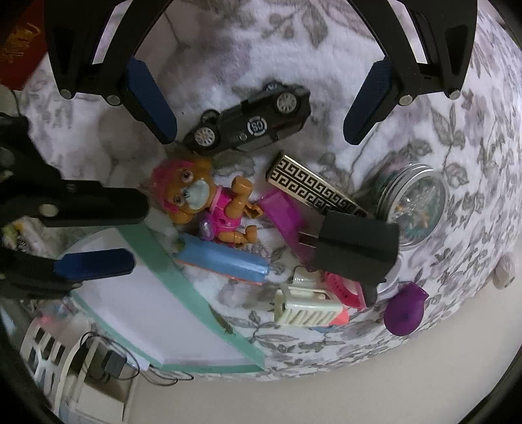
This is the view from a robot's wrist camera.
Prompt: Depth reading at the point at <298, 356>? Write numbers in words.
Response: twenty-six centimetres

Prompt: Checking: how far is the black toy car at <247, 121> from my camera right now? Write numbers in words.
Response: nine centimetres

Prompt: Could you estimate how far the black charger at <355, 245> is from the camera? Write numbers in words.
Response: ten centimetres

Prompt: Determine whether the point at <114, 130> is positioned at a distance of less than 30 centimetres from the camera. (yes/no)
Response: yes

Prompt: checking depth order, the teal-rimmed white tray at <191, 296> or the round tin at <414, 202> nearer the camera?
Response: the round tin

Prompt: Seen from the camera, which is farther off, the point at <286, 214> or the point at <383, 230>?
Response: the point at <286, 214>

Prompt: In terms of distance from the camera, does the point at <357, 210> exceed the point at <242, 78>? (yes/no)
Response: yes

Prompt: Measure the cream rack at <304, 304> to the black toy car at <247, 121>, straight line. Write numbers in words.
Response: thirteen centimetres

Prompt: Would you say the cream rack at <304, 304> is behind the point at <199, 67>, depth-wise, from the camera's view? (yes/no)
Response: yes

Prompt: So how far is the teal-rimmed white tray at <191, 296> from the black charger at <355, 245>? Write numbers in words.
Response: fifteen centimetres

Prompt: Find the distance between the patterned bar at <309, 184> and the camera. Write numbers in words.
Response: twelve centimetres

